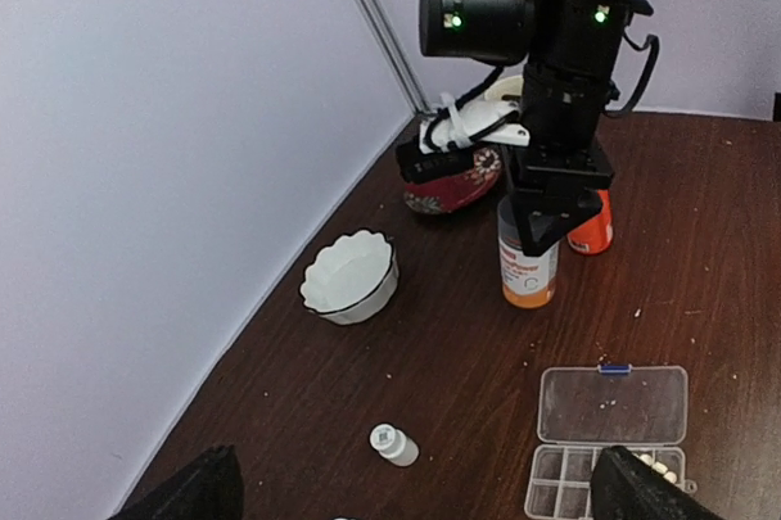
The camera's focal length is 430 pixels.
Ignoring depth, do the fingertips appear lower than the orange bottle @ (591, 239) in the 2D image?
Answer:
Yep.
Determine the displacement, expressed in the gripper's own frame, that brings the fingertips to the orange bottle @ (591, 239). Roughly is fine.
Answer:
In the gripper frame, the offset from the fingertips to the orange bottle @ (591, 239) is 7 inches right, 3 inches down and 14 inches forward.
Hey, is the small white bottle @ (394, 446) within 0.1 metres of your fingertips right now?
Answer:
Nope
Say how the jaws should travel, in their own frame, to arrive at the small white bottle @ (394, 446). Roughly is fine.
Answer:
The fingertips will meet the small white bottle @ (394, 446) after a gripper-frame move of 1 inch left, 9 inches down and 8 inches forward.
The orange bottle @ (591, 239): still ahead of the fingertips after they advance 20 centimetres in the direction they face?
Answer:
Yep
